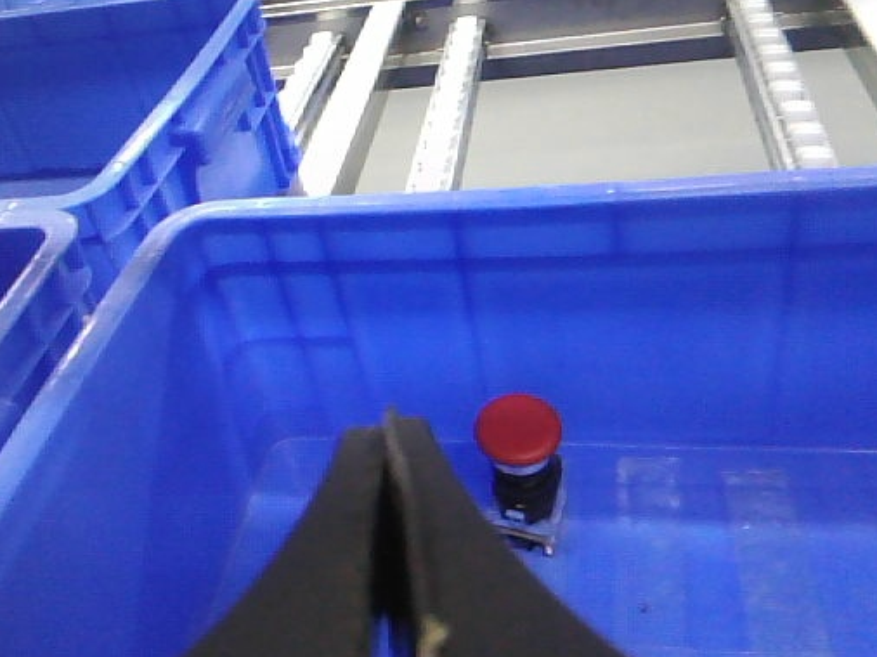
If a left-to-right scan line sweeps across the photo, does it pass the gripper after or before the red button @ (519, 429)?
Answer: before
If you had to nudge the red button @ (519, 429) out of the gripper's reach, which direction, left or right, in the camera frame would you nudge it?
Answer: right
